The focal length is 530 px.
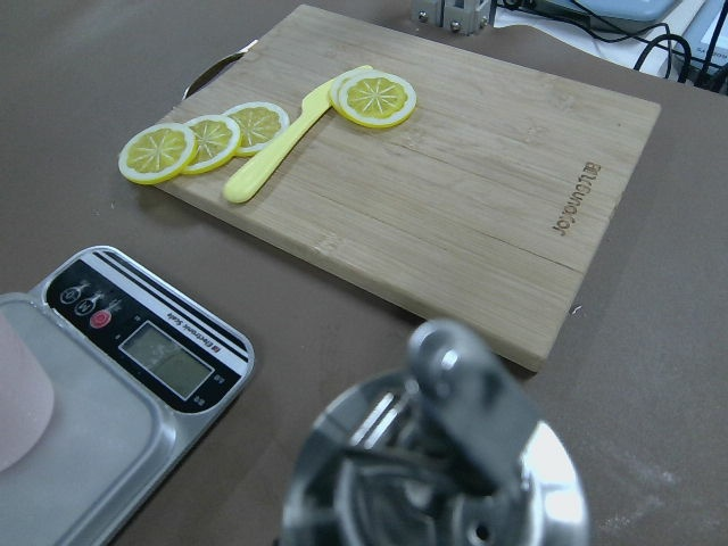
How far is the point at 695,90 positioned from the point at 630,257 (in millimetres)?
188

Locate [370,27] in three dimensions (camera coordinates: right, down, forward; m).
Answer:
(0.004, -0.216, 0.467)

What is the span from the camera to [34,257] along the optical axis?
35.7cm

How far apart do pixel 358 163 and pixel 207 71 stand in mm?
191

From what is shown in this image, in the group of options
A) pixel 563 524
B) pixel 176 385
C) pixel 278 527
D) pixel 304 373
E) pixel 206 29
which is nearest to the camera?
pixel 563 524

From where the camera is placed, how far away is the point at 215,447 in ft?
0.90

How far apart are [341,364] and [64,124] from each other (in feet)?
1.08

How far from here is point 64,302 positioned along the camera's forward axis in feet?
1.01

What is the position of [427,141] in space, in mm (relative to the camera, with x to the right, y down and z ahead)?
(44, -93, 377)

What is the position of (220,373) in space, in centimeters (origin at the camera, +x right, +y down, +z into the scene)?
(-7.6, 5.4, 27.5)

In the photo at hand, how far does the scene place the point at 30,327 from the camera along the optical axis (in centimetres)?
28.1

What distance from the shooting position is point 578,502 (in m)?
0.24

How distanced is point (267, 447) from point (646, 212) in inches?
11.06

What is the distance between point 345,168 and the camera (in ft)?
1.20

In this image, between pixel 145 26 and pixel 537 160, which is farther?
pixel 145 26

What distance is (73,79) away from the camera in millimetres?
477

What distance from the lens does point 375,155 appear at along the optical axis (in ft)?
1.22

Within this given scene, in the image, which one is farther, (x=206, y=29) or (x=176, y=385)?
(x=206, y=29)

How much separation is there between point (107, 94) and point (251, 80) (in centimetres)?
13.6

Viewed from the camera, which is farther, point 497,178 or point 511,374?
point 497,178

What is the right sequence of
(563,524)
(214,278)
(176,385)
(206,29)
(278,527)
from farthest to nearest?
(206,29) → (214,278) → (176,385) → (278,527) → (563,524)

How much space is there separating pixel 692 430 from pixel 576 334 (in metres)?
0.07

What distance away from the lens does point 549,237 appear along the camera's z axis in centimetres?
32.0
